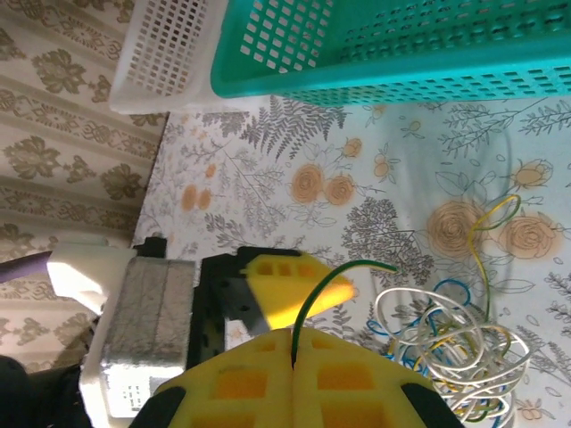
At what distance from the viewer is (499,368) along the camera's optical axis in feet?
0.661

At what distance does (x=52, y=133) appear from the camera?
0.547 m

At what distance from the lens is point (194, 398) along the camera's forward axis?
0.198ft

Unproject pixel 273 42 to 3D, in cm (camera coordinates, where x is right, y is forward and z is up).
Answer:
(-1.3, 31.8, 15.7)

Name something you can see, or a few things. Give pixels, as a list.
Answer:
- thin green-yellow cable [325, 283]

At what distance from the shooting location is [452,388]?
207mm

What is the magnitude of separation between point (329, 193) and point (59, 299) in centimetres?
54.2

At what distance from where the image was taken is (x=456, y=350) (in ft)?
0.723

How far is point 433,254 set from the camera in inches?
9.60

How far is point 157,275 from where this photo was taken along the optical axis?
11.5 cm

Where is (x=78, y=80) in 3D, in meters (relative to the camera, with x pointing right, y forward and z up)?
(-0.339, 0.556, 0.215)

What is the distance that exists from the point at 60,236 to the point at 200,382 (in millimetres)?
633

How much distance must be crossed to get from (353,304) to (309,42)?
248mm

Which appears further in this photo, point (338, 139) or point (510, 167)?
point (338, 139)

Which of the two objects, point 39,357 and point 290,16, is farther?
point 39,357

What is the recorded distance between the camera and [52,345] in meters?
0.602

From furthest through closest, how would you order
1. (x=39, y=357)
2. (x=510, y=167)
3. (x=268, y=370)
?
(x=39, y=357)
(x=510, y=167)
(x=268, y=370)

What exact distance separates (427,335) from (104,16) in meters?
0.655
